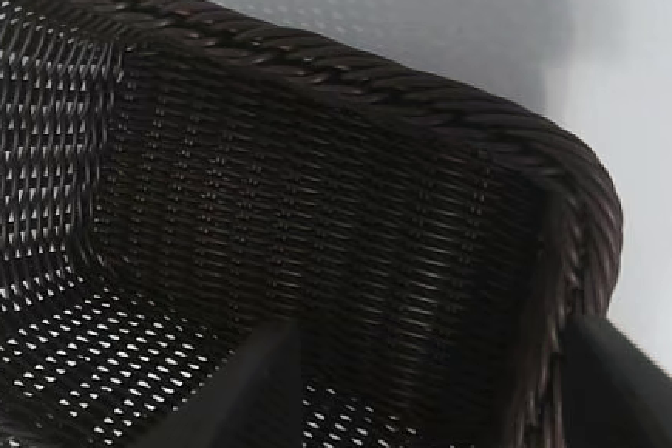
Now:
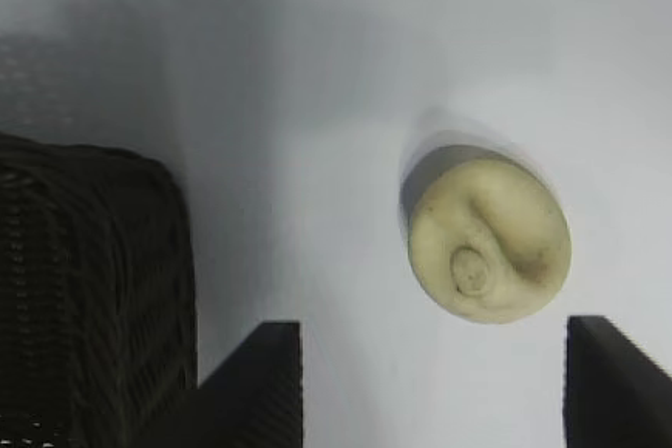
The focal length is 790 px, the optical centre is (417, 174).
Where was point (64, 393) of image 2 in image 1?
[375, 369]
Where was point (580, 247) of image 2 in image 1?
out of view
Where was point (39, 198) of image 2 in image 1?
[562, 193]
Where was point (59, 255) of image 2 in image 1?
[566, 258]
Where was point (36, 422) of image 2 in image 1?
[335, 389]
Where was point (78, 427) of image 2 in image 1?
[521, 442]
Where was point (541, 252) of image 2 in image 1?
out of view
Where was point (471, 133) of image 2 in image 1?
out of view
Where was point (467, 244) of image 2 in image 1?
out of view
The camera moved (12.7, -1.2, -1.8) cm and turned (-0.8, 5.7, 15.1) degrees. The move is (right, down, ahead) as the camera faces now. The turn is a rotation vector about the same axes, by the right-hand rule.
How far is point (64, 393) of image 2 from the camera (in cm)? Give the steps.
In image 1: (375, 369)
Lens distortion: small
Without the rotation = (375, 369) rotated by (0.8, -5.7, -15.1) degrees = (348, 373)
Disparity in x = 348 - 64 = 284 px
Pixels from centre = 348 - 417 = -69 px
Depth = (focal length * move right - pixels from centre * move ahead) / disparity = (790 * 12.7 - (-69) * (-1.8)) / 284 = (10033 - 124.2) / 284 = 9908.8 / 284 = 34.9 cm
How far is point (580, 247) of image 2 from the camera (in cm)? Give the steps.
In image 1: out of view, so can't triangulate
Estimated depth ≈ 30.0 cm
